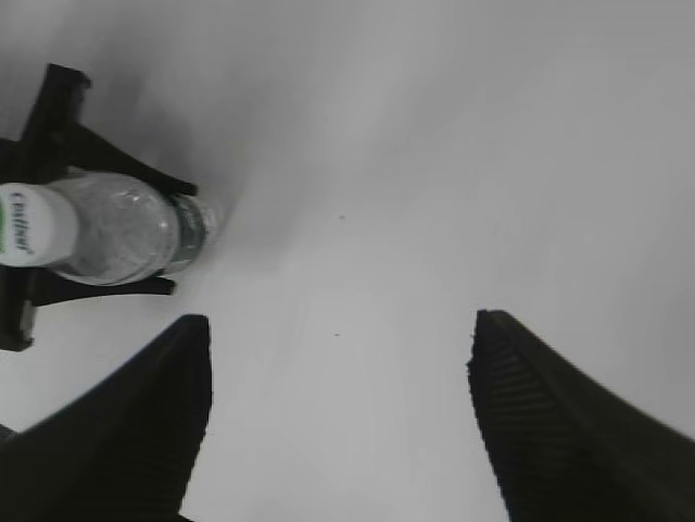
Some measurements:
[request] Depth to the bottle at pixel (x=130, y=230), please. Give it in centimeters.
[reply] Around 25.9 cm
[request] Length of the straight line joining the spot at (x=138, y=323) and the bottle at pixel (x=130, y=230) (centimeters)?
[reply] Around 13.8 cm
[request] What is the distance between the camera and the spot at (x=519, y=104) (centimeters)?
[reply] Around 35.4 cm
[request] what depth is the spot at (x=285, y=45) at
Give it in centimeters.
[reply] Around 36.2 cm
